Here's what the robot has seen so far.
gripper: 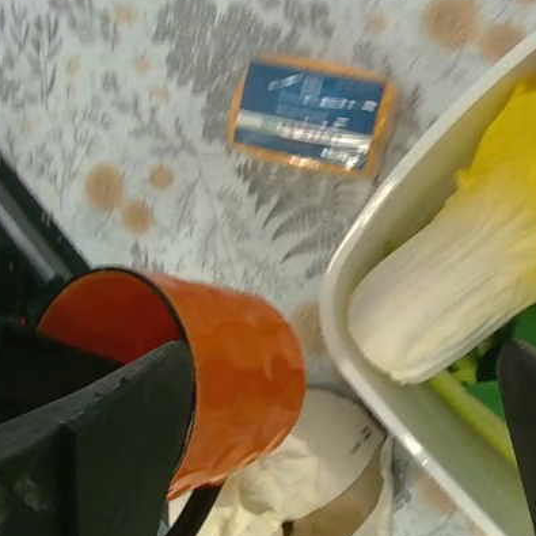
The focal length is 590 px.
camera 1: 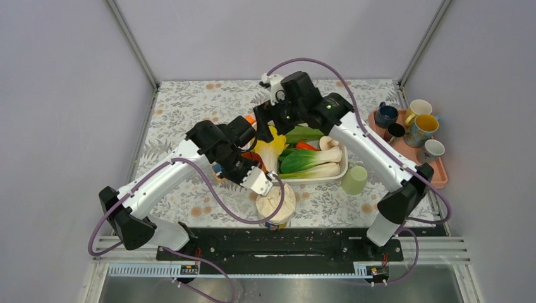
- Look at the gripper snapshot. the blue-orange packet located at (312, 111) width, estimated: 7cm
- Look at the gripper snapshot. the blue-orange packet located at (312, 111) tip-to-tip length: 12cm
